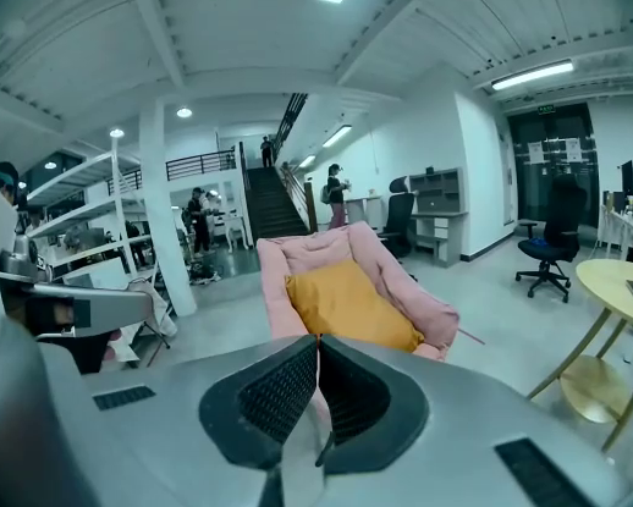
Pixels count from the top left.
Guess how far the spot at <204, 149> is from the lens. (in m) Reply in plain English. Relative to the camera, the spot at <204, 149> sits at a depth of 5.93 meters.
What distance is the spot at <212, 297> from the camera at (m)? Reply in plain English. The spot at <212, 297> lies at roughly 2.13 meters from the camera.
3 meters: is the spot at <163, 358> farther than that from the camera? Write 1 for yes and 0 for no. 0
Estimate the extra distance from the camera to the spot at <352, 108> compared with the spot at <451, 340>. (in m) Reply in plain English. How much farther the spot at <352, 108> is than the spot at <451, 340> from the camera: 2.42 meters.
